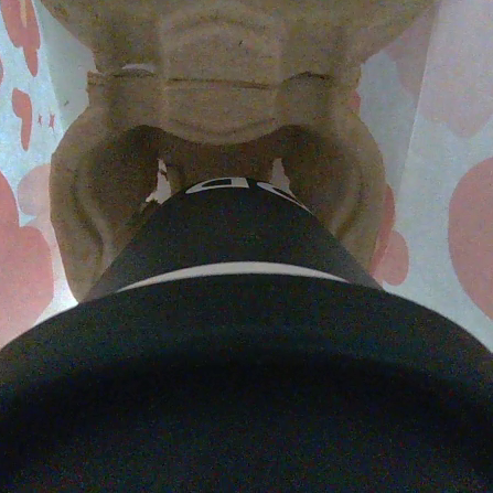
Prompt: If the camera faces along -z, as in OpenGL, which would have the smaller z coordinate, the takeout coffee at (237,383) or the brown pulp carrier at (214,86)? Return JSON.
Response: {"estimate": "the brown pulp carrier"}

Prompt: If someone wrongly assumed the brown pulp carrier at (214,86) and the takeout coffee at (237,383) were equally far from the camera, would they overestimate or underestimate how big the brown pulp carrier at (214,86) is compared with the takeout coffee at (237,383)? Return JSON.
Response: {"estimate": "underestimate"}

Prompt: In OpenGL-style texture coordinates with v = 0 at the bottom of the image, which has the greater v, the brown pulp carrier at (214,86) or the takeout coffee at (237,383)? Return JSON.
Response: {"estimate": "the brown pulp carrier"}

